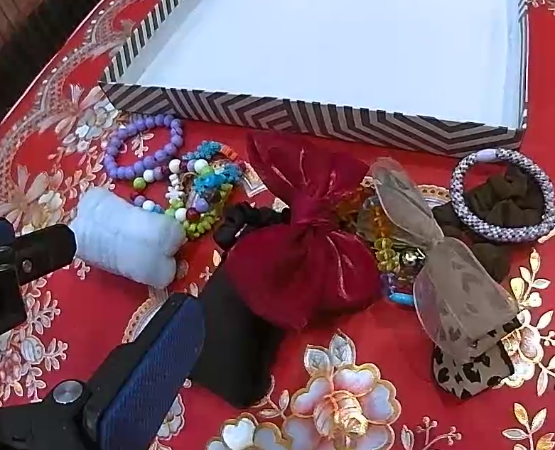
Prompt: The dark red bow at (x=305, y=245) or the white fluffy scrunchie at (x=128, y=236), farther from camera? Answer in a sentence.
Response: The white fluffy scrunchie is the farther one.

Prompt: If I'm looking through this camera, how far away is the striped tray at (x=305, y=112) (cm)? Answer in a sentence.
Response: The camera is 26.8 centimetres from the striped tray at (x=305, y=112).

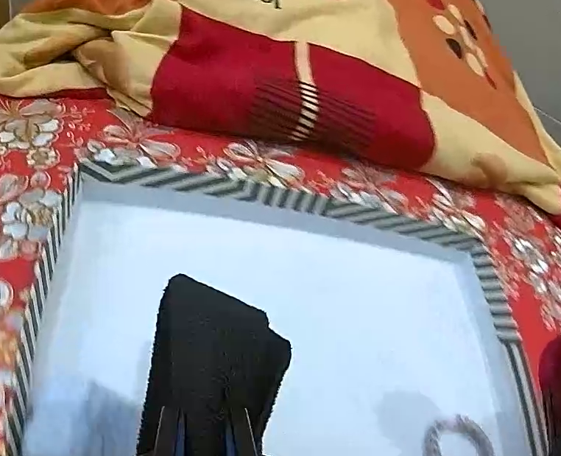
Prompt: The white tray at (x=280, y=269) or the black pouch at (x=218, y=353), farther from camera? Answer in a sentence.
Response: The white tray is the farther one.

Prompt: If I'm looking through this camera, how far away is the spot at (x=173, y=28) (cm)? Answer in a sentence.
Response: The camera is 38.9 centimetres from the spot at (x=173, y=28).

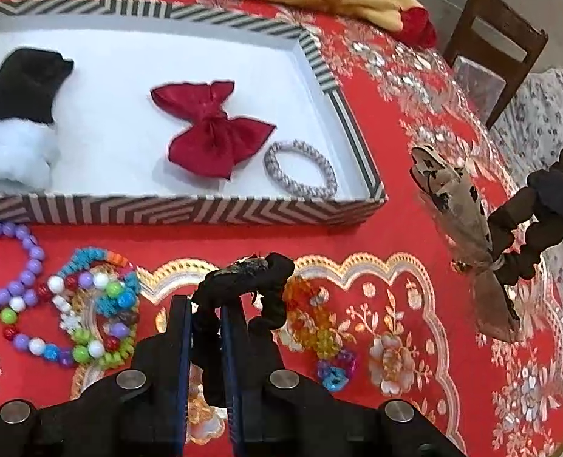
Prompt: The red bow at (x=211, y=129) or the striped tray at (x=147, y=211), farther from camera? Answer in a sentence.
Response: The red bow is the farther one.

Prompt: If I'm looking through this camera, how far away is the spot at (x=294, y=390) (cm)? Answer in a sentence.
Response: The camera is 7.7 centimetres from the spot at (x=294, y=390).

